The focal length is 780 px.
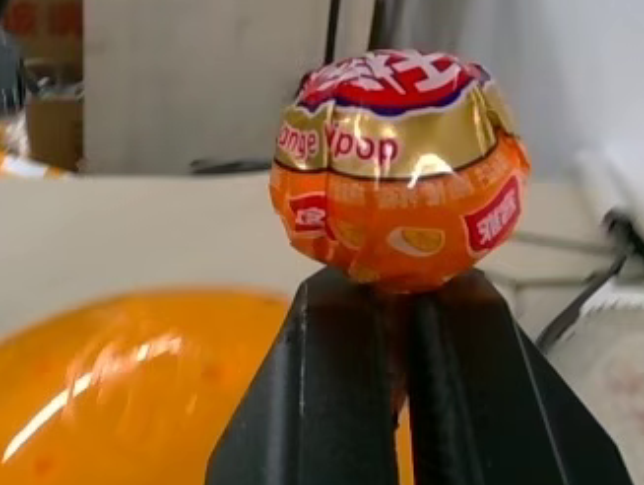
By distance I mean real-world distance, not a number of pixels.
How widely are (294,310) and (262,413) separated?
1.6 centimetres

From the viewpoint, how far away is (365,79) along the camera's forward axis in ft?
0.267

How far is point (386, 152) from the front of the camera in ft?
0.251

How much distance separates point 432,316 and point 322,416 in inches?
0.70

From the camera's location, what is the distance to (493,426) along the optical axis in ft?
0.214

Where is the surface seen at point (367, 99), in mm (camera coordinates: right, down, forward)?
(5, -15, 79)

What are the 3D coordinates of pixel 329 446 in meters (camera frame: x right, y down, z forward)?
(0.001, 0.016, 0.064)

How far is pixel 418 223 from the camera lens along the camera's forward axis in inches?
2.98

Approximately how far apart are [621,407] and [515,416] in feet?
1.676

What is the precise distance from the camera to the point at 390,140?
0.252ft

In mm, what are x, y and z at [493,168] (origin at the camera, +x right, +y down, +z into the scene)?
(17, -8, 77)

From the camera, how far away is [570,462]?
64 millimetres

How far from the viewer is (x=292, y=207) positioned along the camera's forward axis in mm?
81

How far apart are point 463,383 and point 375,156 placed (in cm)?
2.4

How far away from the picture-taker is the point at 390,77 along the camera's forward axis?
0.081 metres

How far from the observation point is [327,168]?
0.258 feet
